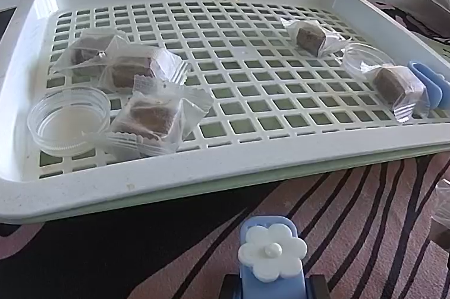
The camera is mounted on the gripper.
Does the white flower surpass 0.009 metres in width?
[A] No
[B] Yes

B

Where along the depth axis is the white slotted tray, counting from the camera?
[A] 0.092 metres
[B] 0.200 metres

B

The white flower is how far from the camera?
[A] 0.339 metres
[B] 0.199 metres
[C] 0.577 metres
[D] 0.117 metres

D

